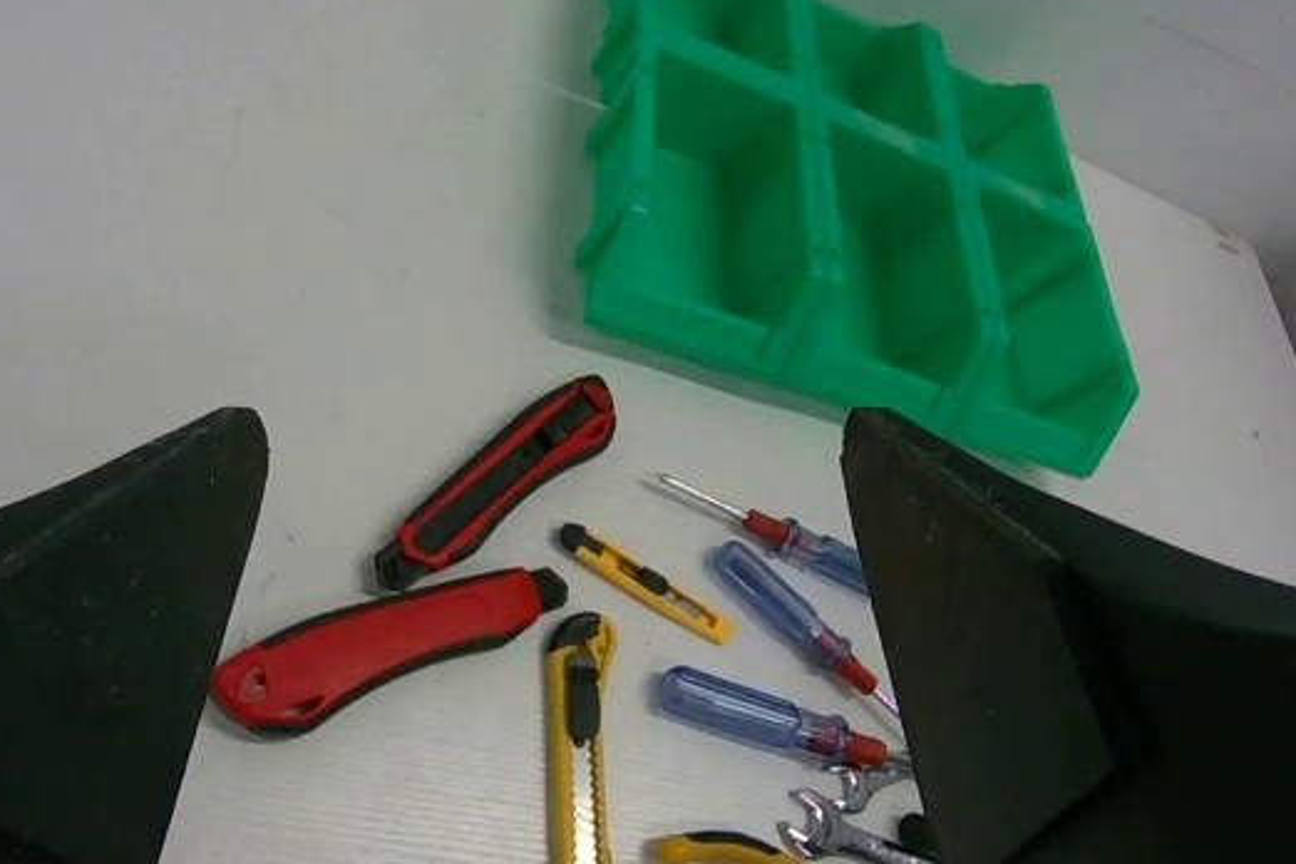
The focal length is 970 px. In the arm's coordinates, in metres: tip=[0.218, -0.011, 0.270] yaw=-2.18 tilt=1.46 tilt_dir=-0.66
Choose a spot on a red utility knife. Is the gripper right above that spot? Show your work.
Red utility knife: at (386, 644)
Where the gripper would land: (275, 716)
Offset right in the picture ~ 0.039 m
Offset up in the picture ~ 0.031 m
Picture right, in the arm's axes = (cos(yaw), sin(yaw)) = (cos(-2.18), sin(-2.18)) = (-0.572, -0.820)
Picture up, in the arm's axes = (-sin(yaw), cos(yaw)) = (0.820, -0.572)
Move = offset right * picture right + offset up * picture up = 0.039 * (-0.572, -0.820) + 0.031 * (0.820, -0.572) = (0.003, -0.050) m
New position = tip + move = (0.218, -0.011) + (0.003, -0.050) = (0.221, -0.061) m
Distance to move = sqrt(0.003**2 + (-0.050)**2) = 0.050 m
Lined up (within 0.02 m)? 0.050 >= 0.02, so no
